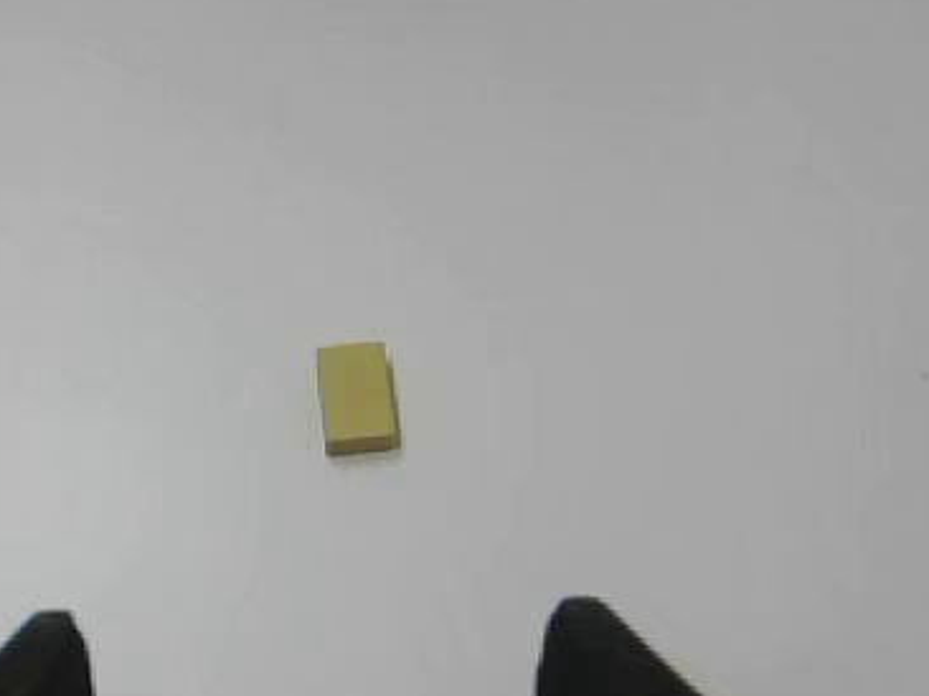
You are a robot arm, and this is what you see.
Planning a pinch grasp on the eraser at x=356, y=374: how wide is it in centimeters? Answer in a sentence. That'd be about 2.2 cm.
Guess the length of the eraser at x=356, y=374. I need it in centimeters. Tell me briefly. 3.3 cm end to end.
Tell me the distance from the camera to the eraser at x=356, y=374. I need it in centimeters. Answer in a sentence. The depth is 37.2 cm.
